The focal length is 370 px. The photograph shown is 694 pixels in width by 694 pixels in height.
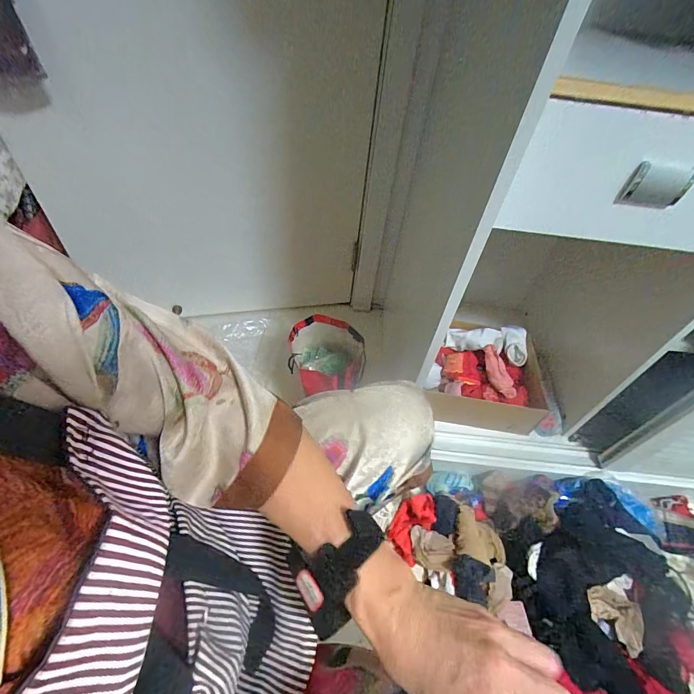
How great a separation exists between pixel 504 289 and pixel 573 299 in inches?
7.73

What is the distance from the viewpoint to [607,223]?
507mm

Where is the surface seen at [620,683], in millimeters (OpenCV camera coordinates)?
(486, 596, 654)

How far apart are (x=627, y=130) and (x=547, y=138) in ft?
0.536

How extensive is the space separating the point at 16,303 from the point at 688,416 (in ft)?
3.181

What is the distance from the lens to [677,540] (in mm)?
831

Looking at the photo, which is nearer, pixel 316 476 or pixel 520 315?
pixel 316 476

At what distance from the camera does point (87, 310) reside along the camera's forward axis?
0.728ft

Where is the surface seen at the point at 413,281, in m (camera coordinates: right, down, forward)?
(0.219, -0.216, 1.208)

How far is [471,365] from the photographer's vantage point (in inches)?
37.85

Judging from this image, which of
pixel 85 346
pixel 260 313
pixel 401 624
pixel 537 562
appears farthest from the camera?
pixel 260 313

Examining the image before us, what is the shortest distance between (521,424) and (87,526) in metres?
0.909

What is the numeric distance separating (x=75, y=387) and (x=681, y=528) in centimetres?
118.3

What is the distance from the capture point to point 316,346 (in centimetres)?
98.8

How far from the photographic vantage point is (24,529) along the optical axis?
17.4 cm

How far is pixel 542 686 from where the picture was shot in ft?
0.765

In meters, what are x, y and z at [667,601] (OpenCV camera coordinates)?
(0.623, 0.495, 0.716)

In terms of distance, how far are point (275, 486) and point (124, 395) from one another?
0.130 meters

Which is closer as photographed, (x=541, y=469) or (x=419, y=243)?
(x=541, y=469)

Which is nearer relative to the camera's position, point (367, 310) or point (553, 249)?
point (553, 249)

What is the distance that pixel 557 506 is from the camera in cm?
83.2

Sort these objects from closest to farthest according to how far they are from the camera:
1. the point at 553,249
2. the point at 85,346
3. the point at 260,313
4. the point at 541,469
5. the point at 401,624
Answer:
the point at 85,346 → the point at 401,624 → the point at 541,469 → the point at 553,249 → the point at 260,313

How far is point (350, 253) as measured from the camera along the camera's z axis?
1179 millimetres
